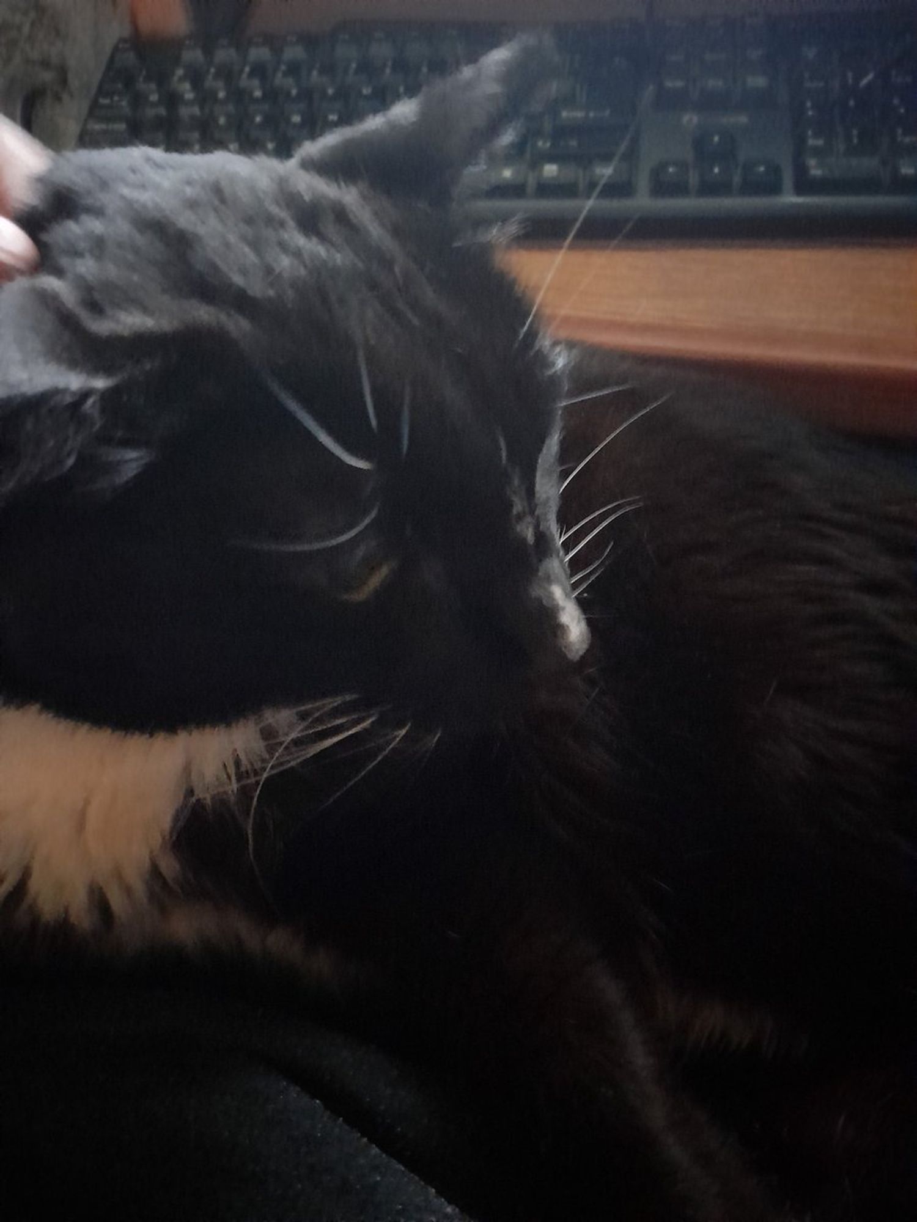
Length of the keyboard key seen at column 842, row 173 (longest side), in centimetres?
Answer:
~3.5 cm
In this picture, how far from the camera is the keyboard key seen at column 842, row 173, in centimetres?
Answer:
~71.2 cm
